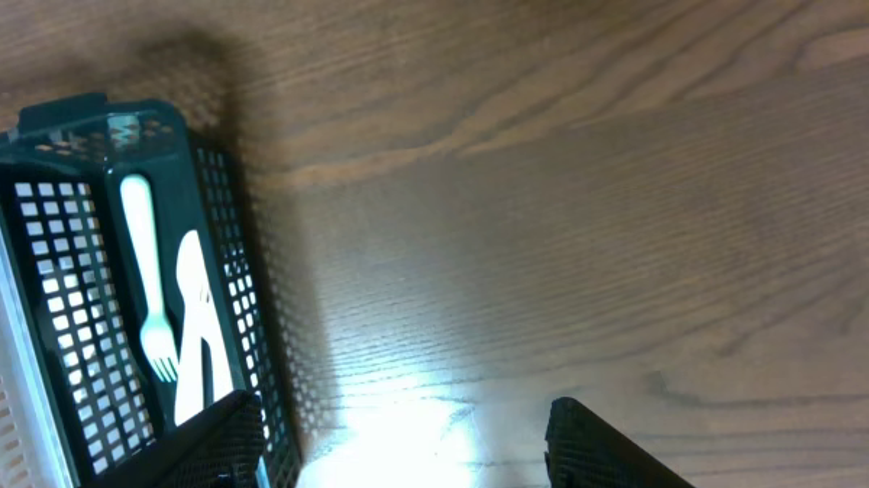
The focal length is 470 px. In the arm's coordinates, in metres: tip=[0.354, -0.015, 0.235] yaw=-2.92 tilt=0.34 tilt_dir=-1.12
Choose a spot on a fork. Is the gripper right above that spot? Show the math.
Fork: at (155, 335)
Spot straight below the gripper: (431, 272)
Offset right in the picture ≈ -0.204 m
Offset up in the picture ≈ -0.048 m
Picture right, in the arm's axes = (cos(yaw), sin(yaw)) = (cos(-2.92), sin(-2.92)) = (-0.976, -0.220)
Picture up, in the arm's axes = (-sin(yaw), cos(yaw)) = (0.220, -0.976)
Move = offset right * picture right + offset up * picture up = -0.204 * (-0.976, -0.220) + (-0.048) * (0.220, -0.976) = (0.189, 0.092) m
Goal = tip + move = (0.354, -0.015) + (0.189, 0.092) = (0.543, 0.077) m
Distance to move = sqrt(0.189^2 + 0.092^2) = 0.210 m
Lined up (within 0.02 m)? 0.210 >= 0.02, so no
